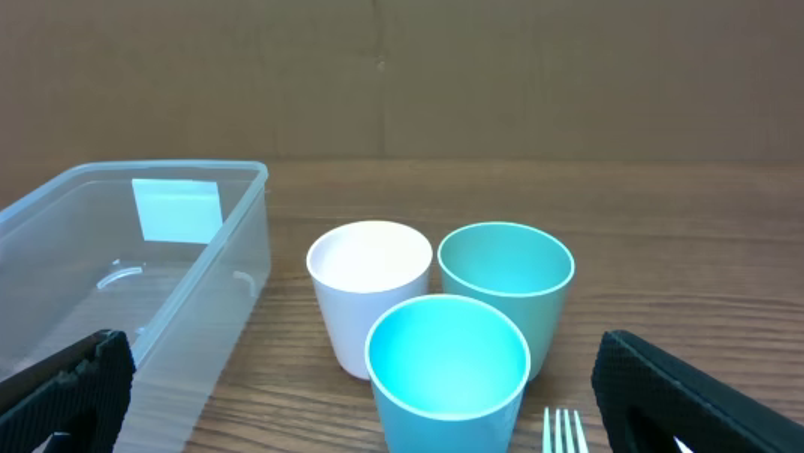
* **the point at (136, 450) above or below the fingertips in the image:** Below.
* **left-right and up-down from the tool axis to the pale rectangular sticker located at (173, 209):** Left 164 mm, then down 132 mm.
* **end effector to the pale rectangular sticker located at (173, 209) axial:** 309 mm.
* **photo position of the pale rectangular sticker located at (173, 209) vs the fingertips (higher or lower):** Higher.
